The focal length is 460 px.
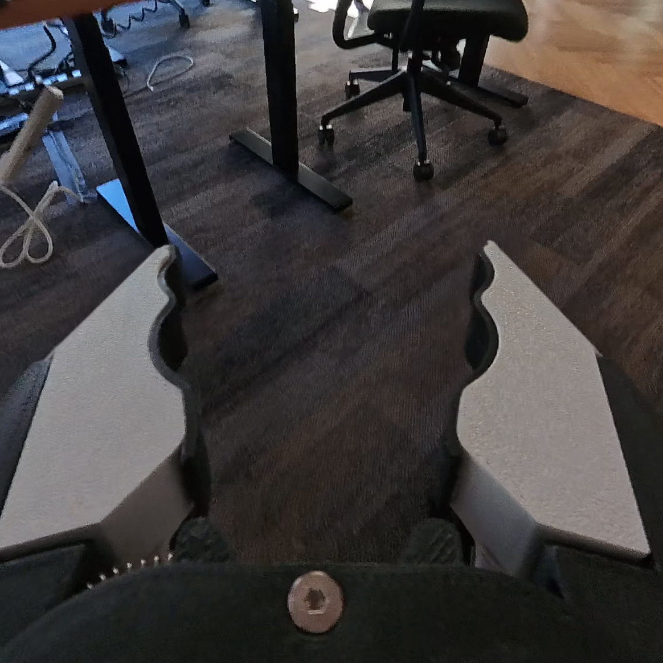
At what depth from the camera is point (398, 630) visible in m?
0.052

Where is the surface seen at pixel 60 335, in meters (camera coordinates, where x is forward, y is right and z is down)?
(1.068, -0.632, 0.001)

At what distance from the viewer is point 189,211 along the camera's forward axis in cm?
135.2

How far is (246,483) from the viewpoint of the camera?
0.888m

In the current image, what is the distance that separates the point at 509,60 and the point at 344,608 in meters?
2.595

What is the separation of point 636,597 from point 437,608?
0.025 m

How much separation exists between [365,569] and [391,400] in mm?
954

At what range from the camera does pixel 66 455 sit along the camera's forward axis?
2.87 inches

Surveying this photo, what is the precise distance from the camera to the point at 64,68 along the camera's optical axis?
1804 millimetres

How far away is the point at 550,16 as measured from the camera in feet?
8.257

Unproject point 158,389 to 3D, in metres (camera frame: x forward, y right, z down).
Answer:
(0.083, -0.031, 0.010)

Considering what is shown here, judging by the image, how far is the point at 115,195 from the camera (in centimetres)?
133.9

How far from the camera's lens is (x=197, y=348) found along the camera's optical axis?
41.77 inches

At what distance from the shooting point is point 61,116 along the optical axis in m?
1.672

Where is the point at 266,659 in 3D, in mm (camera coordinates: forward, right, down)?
(50, -7, 32)
